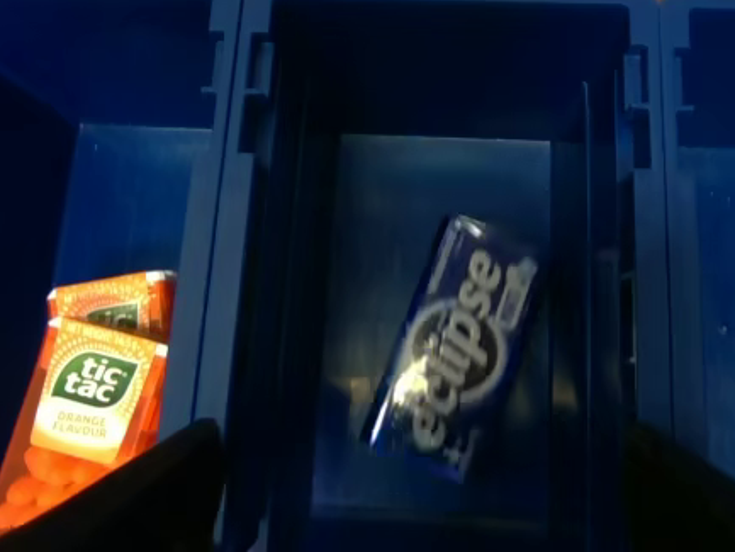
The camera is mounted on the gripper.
Operator: Give the two-axis move, ignoring depth, that centers the gripper on the blue tray @ (440, 0). I need it in centimeters. Use signs: + is right and down.
Robot: +0.1, -6.4
Operator: Is the gripper more to the left than the orange mint box @ (84, 399) is?
Robot: No
Operator: How far forward, along the gripper's axis, is the dark blue candy pack @ (457, 349) from the tips of the jaws, in centimeters?
Robot: 6.2
Operator: tcp to the orange mint box @ (84, 399) along the approach axis, how far
I need it in centimeters.
Robot: 3.9
Operator: Sideways, where's the dark blue candy pack @ (457, 349) compared to the fingertips, in centimeters? Use signs: + is right.
Robot: +0.7
Operator: Please estimate how far the blue tray @ (440, 0) lies ahead of the gripper tips along its pointing axis. I need it in centimeters.
Robot: 7.2
